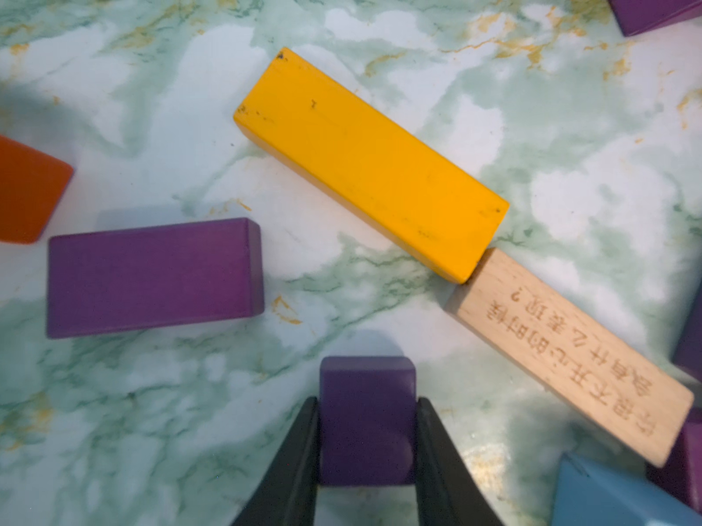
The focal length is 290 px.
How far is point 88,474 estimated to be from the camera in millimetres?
102

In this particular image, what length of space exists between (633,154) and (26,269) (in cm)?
22.8

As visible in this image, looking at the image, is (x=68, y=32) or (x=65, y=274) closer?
(x=65, y=274)

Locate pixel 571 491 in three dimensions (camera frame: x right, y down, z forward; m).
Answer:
(0.070, 0.068, 0.095)

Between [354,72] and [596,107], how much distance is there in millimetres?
99

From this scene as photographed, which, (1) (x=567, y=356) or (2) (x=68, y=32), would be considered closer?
(1) (x=567, y=356)

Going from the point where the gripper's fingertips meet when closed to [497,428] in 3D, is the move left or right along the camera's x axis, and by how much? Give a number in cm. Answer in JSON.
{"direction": "right", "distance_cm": 4.7}

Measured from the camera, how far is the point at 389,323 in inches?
4.16

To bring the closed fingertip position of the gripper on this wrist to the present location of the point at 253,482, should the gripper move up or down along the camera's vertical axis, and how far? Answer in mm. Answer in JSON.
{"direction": "down", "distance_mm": 22}

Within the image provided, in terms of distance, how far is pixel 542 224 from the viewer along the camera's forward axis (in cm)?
10.9

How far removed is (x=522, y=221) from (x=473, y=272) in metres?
0.032

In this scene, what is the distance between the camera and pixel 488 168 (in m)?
0.111

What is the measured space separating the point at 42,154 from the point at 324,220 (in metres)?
0.092

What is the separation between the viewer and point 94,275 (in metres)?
0.091

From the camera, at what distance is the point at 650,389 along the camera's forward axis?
0.091 meters

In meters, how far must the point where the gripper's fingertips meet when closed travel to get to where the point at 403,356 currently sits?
0.022

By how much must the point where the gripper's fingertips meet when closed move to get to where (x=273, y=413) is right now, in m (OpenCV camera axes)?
(-0.030, 0.002, 0.006)

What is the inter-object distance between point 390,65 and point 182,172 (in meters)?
0.088

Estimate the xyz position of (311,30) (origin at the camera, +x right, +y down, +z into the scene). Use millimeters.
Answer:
(-16, -87, 113)

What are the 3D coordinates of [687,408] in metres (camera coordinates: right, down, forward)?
(0.106, 0.043, 0.091)

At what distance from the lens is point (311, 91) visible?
0.096 m

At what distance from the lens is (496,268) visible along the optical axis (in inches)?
3.66

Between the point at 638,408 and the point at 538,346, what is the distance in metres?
0.036

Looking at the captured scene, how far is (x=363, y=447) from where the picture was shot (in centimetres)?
8.7
